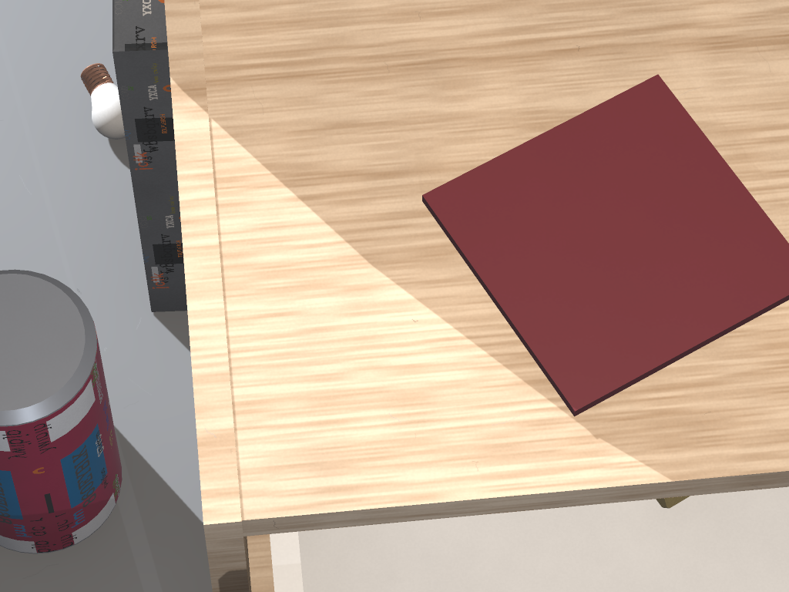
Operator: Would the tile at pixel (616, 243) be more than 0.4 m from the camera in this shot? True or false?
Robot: true
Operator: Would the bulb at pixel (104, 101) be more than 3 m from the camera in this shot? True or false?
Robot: false
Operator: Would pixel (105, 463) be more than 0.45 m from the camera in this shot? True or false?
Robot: true
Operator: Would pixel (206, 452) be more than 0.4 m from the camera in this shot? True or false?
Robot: true
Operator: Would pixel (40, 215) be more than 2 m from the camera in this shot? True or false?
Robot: false
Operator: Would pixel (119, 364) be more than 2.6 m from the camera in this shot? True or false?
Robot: false
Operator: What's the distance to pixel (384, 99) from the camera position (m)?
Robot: 0.839 m
